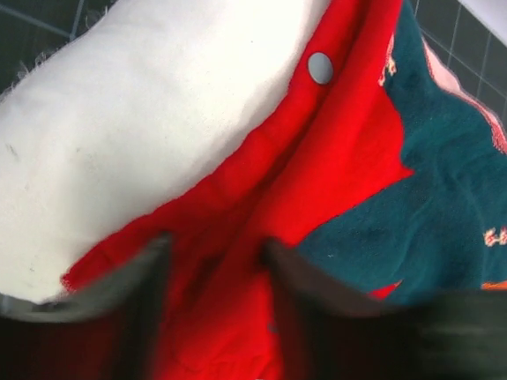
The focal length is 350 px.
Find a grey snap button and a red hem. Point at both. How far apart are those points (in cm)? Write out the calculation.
Grey snap button: pixel (320, 68), depth ≈ 15.5 cm
Red hem: pixel (212, 249), depth ≈ 14.0 cm
Offset across the image ≈ 9.3 cm
Depth offset = 15.5 - 14.0 = 1.5 cm
Distance = √(offset across the image² + depth offset²) = √(9.3² + 1.5²) = 9.4 cm
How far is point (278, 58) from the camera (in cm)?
15.2
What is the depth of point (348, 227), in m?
0.184
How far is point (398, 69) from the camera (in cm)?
18.7
